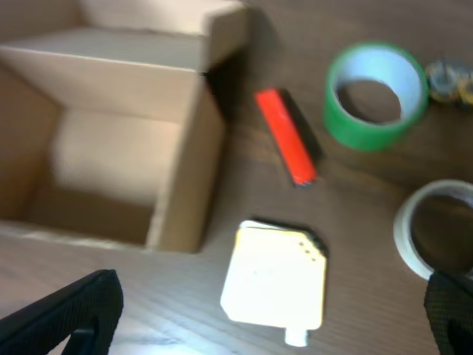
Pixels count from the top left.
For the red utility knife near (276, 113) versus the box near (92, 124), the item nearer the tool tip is the red utility knife.
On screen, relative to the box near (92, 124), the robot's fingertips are lower.
